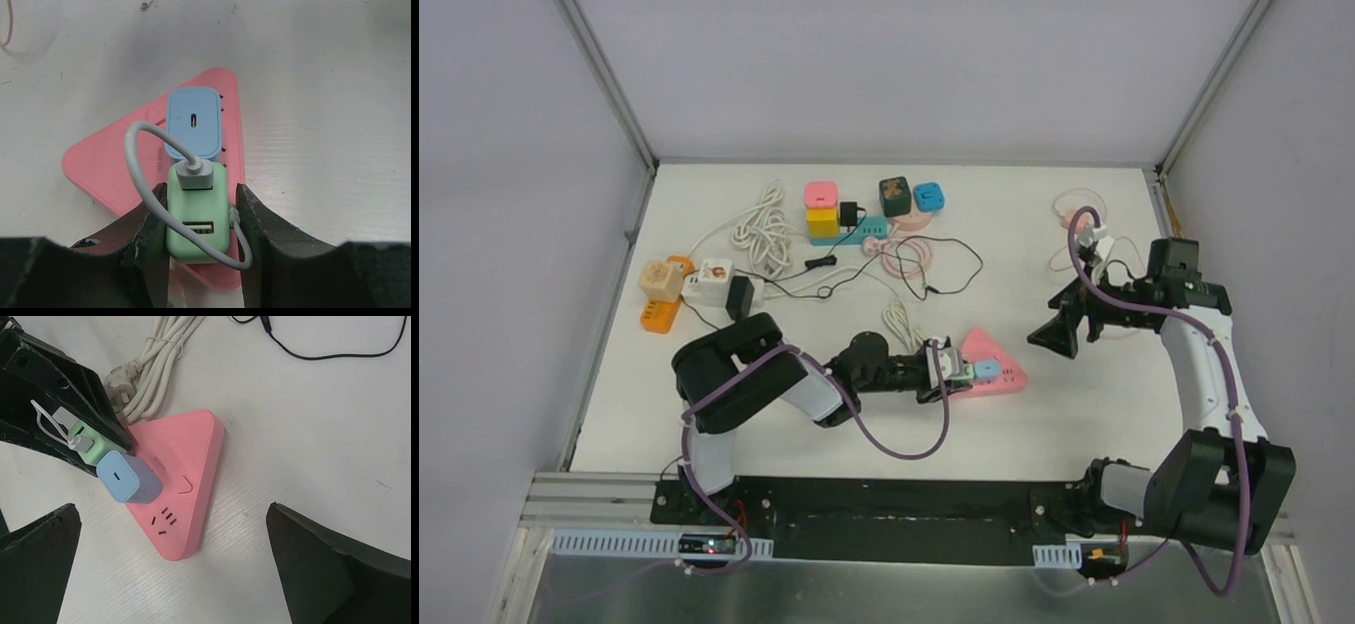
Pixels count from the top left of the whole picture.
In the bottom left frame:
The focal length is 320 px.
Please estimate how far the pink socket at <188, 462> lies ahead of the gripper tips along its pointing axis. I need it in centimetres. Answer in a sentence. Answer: Ignoring sideways offset, the pink socket at <188, 462> is ahead of the fingertips along the gripper's pointing direction by 10.5cm.
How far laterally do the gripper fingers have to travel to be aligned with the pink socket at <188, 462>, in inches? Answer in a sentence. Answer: Laterally, the pink socket at <188, 462> lies away from the gripper tips by 0.5in to the right.
